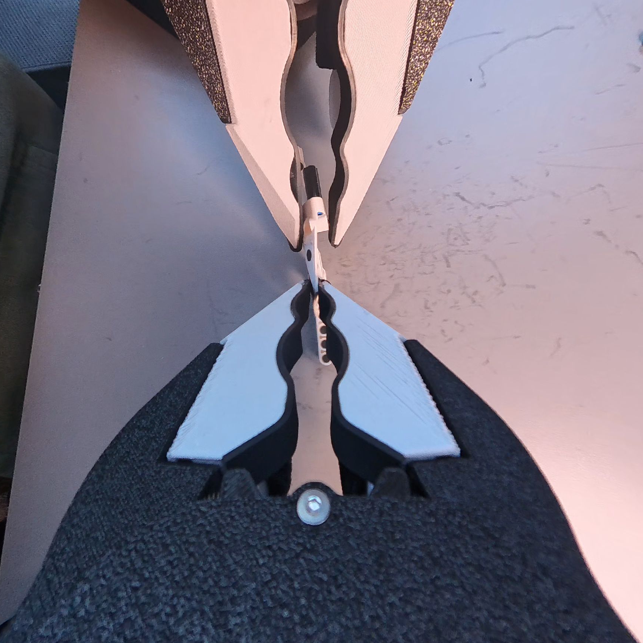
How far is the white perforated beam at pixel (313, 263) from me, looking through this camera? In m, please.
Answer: 0.145 m
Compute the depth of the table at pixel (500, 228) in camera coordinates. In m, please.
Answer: 0.168 m
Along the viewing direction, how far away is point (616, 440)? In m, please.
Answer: 0.155 m
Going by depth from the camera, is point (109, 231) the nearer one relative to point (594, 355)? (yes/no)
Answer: no
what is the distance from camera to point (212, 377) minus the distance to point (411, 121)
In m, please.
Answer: -0.094 m
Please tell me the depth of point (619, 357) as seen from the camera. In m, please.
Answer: 0.158 m
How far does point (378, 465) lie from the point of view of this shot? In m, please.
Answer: 0.069 m
